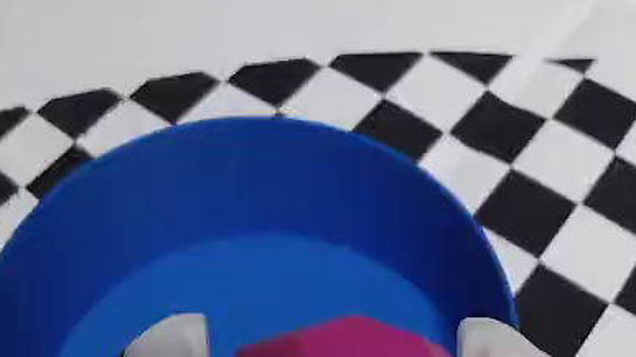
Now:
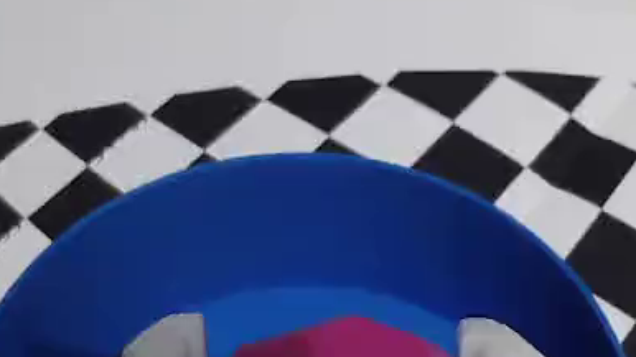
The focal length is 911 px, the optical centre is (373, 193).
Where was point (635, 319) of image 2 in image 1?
[537, 259]
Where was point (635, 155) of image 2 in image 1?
[542, 120]
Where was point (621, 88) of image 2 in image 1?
[534, 63]
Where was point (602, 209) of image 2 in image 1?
[511, 167]
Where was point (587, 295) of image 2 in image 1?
[473, 227]
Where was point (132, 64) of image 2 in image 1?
[111, 55]
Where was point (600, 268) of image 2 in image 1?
[507, 216]
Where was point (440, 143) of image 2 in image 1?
[372, 114]
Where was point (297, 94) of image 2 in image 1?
[251, 77]
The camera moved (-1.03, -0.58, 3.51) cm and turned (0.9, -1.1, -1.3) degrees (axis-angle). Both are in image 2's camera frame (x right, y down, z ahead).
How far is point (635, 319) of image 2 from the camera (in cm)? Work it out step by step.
In image 1: (537, 259)
Lens distortion: too large to triangulate
Estimated depth ~ 17.4 cm
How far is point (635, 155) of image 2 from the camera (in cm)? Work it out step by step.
In image 1: (542, 120)
Lens distortion: too large to triangulate
Estimated depth ~ 20.1 cm
